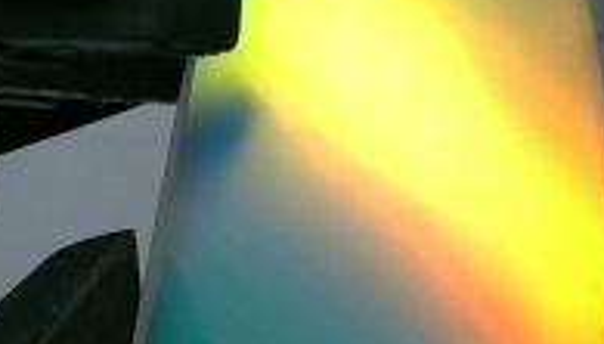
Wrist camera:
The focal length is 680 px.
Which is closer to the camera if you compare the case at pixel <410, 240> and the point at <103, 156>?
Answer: the case at pixel <410, 240>
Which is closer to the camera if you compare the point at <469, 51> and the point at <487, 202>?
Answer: the point at <487, 202>
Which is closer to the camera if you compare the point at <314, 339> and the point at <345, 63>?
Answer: the point at <314, 339>
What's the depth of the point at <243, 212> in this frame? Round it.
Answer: roughly 4 inches
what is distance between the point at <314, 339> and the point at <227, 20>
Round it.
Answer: roughly 2 inches
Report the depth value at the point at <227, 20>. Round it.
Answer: roughly 4 inches
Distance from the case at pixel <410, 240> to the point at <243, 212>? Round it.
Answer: roughly 1 inch
